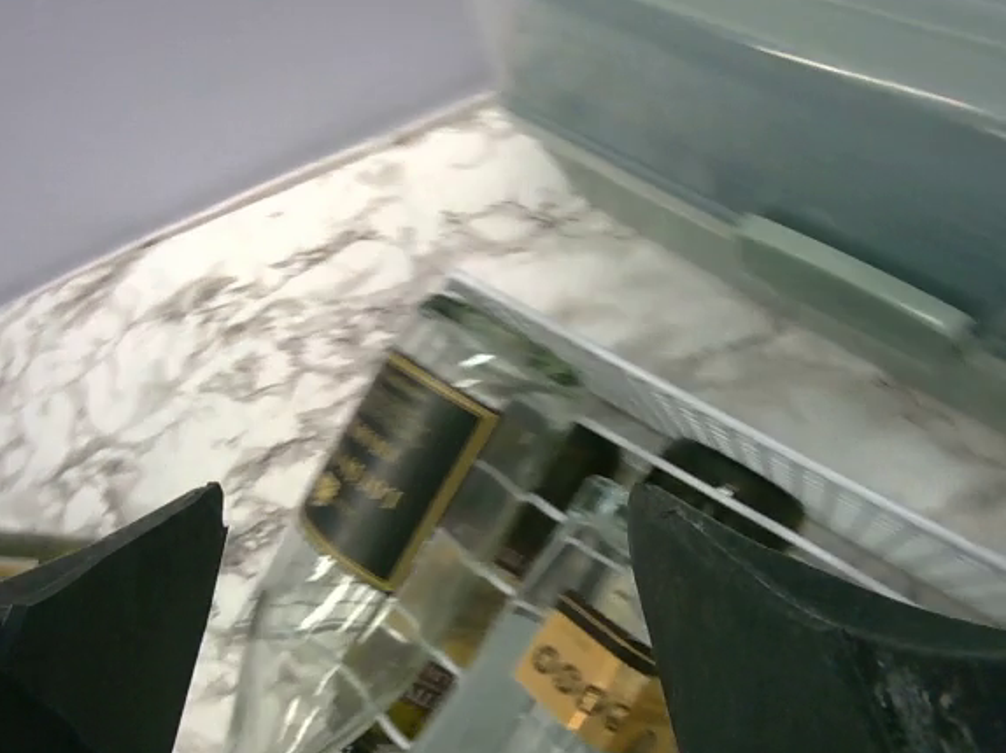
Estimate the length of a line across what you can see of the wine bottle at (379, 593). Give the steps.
Physical size ≈ 7.2 cm
Endpoints: (284, 536), (436, 627)
Size in pixels = √((436 − 284)² + (627 − 536)²) = 177 px
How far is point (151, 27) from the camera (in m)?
0.465
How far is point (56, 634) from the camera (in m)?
0.087
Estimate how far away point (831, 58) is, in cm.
20.4
